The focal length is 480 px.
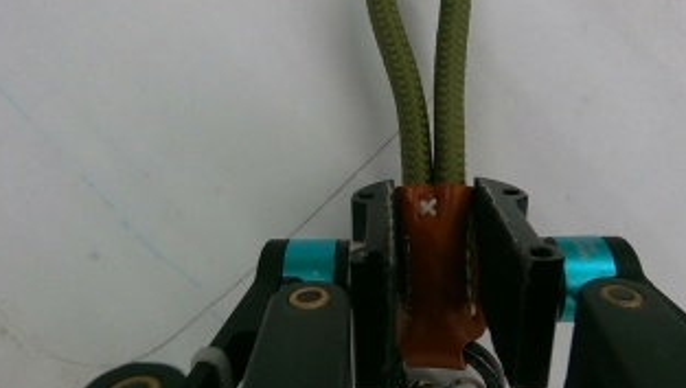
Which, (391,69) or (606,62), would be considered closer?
(391,69)

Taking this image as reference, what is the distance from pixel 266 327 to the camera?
62 millimetres

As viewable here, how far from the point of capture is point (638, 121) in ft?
0.406

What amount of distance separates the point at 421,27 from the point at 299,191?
2.20 inches

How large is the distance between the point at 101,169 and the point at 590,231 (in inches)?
5.05

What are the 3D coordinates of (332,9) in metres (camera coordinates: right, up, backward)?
(-0.003, 0.050, -0.131)

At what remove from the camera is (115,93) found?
0.130m

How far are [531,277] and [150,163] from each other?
10.0 centimetres

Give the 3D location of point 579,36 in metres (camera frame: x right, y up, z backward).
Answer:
(0.066, 0.044, -0.127)

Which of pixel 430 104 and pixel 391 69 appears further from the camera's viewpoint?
pixel 430 104

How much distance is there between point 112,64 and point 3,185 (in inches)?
1.61

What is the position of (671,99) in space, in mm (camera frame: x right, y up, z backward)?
(91, 26, -124)

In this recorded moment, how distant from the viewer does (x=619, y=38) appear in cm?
12.7

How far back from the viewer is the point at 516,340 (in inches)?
2.81

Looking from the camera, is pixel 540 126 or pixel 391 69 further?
pixel 540 126

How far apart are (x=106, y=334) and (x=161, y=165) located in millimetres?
44

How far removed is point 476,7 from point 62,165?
11.7cm

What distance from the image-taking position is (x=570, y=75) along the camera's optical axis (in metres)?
0.126

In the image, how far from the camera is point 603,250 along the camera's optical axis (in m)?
0.074

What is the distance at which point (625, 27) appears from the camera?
0.417ft

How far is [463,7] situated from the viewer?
0.095 metres
